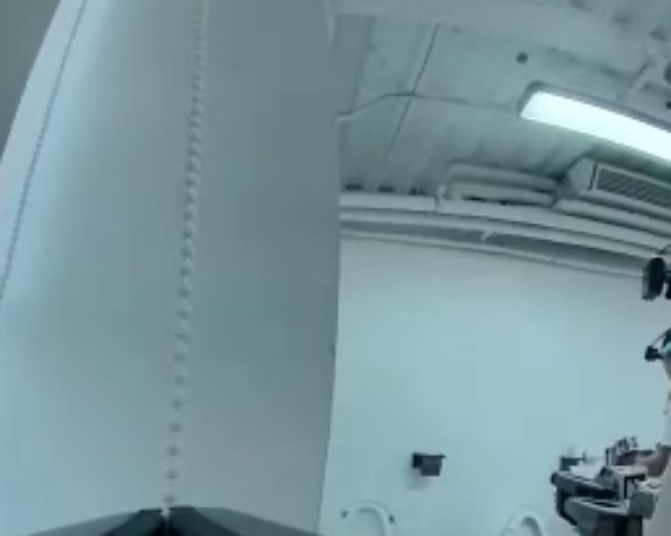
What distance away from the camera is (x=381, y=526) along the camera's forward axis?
2.08 meters

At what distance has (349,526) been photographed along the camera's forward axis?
206.3 centimetres

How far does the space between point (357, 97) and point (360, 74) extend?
17.5 centimetres

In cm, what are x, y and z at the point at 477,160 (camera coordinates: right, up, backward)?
(97.9, 72.0, -285.3)

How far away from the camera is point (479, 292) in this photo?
10.058 feet

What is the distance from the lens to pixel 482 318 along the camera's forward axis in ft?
9.81

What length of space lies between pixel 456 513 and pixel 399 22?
277.5cm

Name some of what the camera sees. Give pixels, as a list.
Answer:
- chain (191, 173)

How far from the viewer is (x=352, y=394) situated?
8.663 ft

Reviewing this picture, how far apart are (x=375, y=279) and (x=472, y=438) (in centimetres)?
125.3

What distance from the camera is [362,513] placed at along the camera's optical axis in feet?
6.90

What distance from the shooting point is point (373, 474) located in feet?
8.05

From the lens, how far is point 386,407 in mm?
2640

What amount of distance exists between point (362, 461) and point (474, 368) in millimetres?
998

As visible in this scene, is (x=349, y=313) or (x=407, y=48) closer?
(x=407, y=48)

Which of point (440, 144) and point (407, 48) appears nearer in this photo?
point (407, 48)

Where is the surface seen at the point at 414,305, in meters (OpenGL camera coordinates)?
(0.559, -0.257, -2.952)
